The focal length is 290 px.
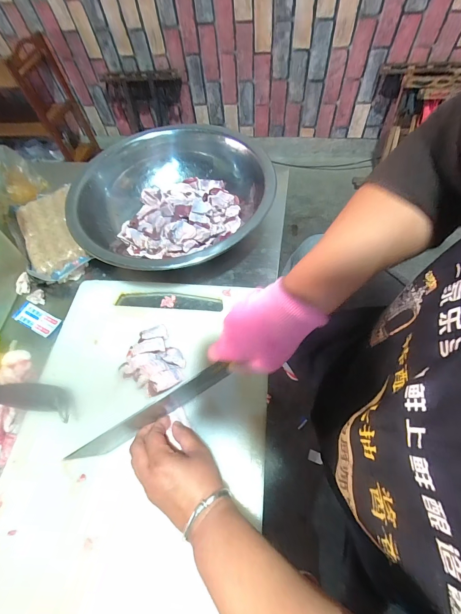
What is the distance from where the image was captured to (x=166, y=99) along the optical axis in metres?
1.087

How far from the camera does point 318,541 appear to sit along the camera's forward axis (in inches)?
24.66

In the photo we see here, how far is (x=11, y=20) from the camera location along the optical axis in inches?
36.81

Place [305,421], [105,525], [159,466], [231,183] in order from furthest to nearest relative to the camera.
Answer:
[305,421] → [231,183] → [105,525] → [159,466]

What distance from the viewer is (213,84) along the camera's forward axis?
1.016 metres

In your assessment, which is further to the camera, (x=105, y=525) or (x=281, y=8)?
(x=281, y=8)

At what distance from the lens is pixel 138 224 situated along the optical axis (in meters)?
0.518

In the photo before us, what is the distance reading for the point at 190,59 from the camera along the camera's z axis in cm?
94.5

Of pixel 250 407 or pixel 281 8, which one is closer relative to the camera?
pixel 250 407

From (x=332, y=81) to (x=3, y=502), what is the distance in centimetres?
132.7

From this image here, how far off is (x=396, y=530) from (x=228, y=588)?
134 millimetres

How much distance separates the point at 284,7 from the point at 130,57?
52.6 centimetres

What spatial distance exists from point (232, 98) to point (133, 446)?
46.40 inches

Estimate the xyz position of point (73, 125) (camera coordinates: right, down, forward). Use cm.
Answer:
(-66.3, -76.7, 120.8)

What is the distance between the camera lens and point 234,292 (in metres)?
0.447

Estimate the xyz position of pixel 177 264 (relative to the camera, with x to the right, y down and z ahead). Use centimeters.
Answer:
(-7.3, -5.8, 39.1)

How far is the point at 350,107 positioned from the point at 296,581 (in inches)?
50.93

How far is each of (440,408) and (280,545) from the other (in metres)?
0.659

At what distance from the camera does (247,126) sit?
1132 mm

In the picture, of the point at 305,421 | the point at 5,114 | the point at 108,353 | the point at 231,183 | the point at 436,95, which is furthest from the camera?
the point at 5,114

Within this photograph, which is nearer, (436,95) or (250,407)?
(250,407)

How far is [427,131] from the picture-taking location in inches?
9.29

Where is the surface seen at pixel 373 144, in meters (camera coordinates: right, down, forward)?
(0.564, -0.645, 1.128)
